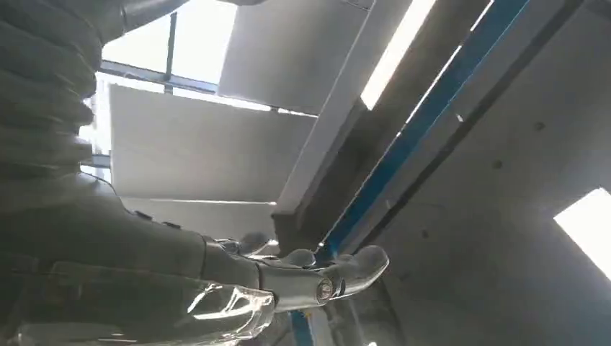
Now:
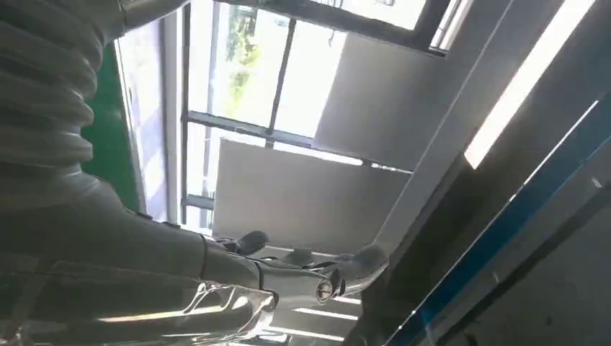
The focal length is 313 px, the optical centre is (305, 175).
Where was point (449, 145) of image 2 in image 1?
[349, 88]
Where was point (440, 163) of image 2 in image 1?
[342, 106]
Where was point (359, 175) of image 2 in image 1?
[266, 121]
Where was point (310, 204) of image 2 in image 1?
[220, 153]
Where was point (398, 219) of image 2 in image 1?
[307, 162]
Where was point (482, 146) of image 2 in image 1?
[376, 88]
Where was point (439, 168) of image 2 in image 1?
[342, 111]
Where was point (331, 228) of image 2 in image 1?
[243, 175]
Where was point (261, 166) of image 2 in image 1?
[161, 116]
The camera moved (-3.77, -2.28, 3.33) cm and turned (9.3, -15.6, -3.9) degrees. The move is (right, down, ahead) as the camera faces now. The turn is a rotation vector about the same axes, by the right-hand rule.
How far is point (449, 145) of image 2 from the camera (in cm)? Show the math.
Match in image 1: (349, 88)
Lens distortion: small
Corrected for the turn = (349, 88) rotated by (-9.3, 15.6, 3.9) degrees = (443, 143)
Disparity in x = 443 - 449 = -6 px, too small to triangulate
Depth by eye ≈ 287.9 cm
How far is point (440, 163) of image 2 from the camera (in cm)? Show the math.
Match in image 1: (342, 106)
Lens distortion: small
Corrected for the turn = (342, 106) rotated by (-9.3, 15.6, 3.9) degrees = (435, 161)
Disparity in x = 435 - 440 = -5 px, too small to triangulate
Depth by eye ≈ 295.2 cm
